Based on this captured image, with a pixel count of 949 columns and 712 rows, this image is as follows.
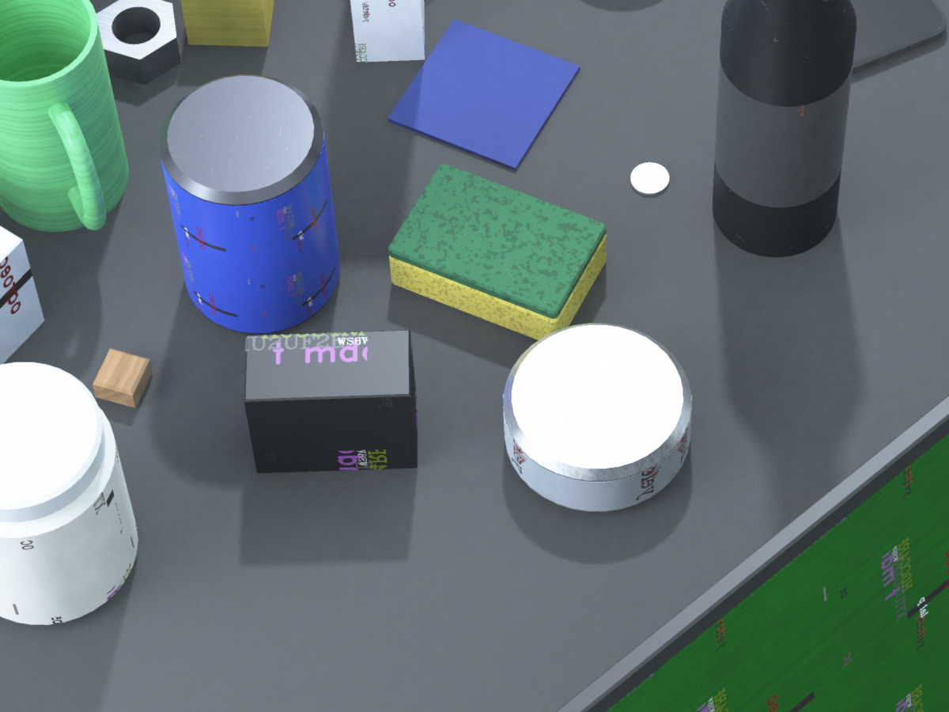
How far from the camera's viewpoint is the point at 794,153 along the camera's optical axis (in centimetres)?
137.9

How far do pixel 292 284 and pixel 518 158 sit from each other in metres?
0.147

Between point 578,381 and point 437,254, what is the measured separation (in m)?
0.100

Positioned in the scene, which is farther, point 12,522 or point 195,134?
point 195,134

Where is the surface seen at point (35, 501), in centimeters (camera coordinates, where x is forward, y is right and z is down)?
(126.6, -18.3, 6.1)

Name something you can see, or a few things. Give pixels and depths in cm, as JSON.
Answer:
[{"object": "nut", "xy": [144, 54], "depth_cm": 150.3}, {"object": "box", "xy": [331, 401], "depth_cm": 133.9}]

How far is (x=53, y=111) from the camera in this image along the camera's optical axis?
139.0 cm

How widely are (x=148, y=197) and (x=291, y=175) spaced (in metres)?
0.154

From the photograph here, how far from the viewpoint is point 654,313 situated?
56.32 inches

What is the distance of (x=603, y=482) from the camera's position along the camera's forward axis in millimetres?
1345

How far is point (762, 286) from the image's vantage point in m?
1.437

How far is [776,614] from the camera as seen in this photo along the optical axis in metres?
1.116

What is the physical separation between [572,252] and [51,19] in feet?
0.887

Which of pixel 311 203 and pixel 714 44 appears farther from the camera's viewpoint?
pixel 714 44

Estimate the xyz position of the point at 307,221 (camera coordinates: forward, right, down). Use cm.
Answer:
(137.4, -7.6, -6.1)

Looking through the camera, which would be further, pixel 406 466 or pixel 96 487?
pixel 406 466

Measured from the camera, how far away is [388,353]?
1349 millimetres

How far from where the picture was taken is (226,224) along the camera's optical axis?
1.356 metres
